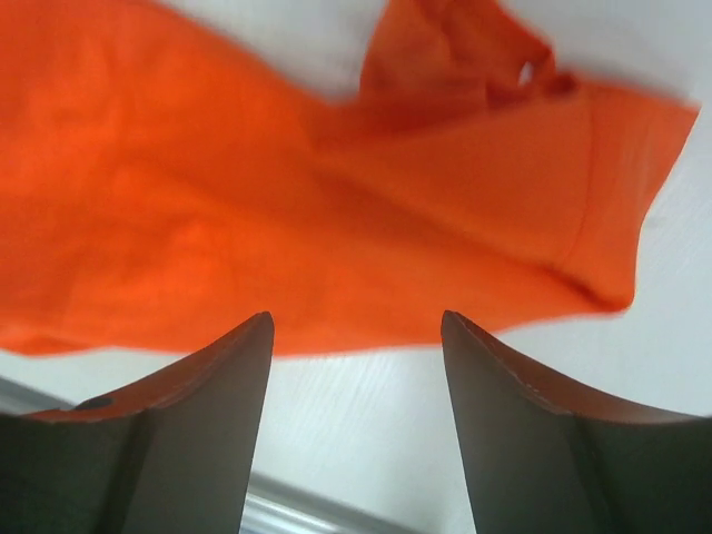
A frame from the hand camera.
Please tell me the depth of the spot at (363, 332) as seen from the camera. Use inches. 11.0 in.
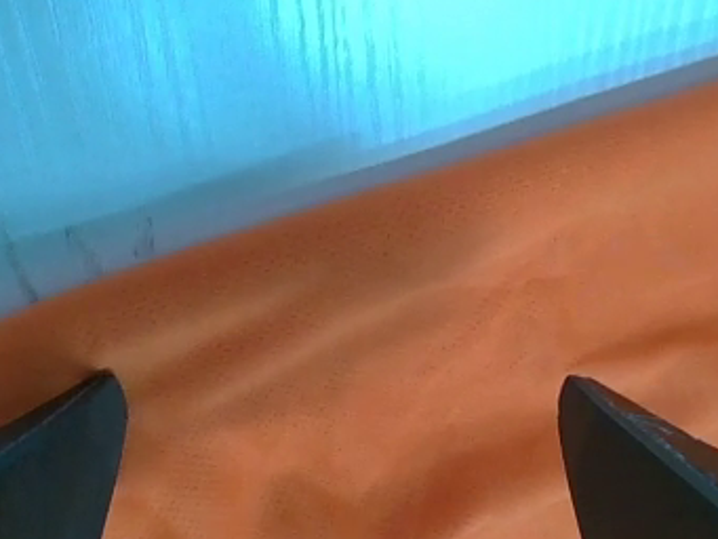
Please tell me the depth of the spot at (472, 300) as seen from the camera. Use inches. 7.0 in.
